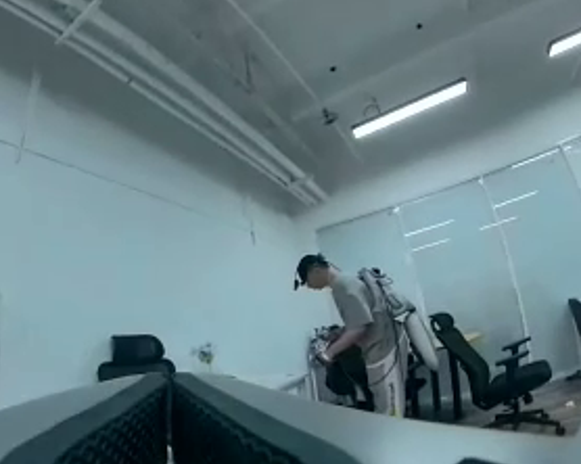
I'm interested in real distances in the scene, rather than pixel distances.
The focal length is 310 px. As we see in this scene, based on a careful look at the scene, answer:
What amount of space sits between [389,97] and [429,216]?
58.98 inches

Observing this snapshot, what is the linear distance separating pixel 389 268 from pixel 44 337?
376.0 cm

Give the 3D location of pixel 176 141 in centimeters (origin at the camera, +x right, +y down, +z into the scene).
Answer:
(-95.9, -81.4, 257.8)

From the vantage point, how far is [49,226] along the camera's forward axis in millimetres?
1247

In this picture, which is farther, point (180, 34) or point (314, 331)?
point (314, 331)

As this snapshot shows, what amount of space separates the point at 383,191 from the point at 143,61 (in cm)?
332.1

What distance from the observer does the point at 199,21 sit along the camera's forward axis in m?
2.41

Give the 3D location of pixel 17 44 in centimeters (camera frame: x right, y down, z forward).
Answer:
(-155.6, -120.2, 123.8)

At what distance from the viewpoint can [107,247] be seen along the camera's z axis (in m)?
1.58

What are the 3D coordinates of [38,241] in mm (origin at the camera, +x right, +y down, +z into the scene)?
(-1179, 57, 1172)

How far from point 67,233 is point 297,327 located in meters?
3.01

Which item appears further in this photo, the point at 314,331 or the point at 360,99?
the point at 314,331

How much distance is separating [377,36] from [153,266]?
3217mm

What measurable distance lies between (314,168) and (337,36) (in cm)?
190.7

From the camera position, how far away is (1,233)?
99.5 cm

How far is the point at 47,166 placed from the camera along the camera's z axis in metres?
1.31

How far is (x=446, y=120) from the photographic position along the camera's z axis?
13.134 ft

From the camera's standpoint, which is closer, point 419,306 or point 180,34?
point 180,34

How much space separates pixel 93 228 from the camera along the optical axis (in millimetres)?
1511

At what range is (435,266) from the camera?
3.86m

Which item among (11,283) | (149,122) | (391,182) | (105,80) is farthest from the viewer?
(391,182)

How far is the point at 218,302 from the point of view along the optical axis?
2472 mm

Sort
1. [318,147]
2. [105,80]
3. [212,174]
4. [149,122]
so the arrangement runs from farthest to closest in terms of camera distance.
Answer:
[318,147]
[212,174]
[149,122]
[105,80]
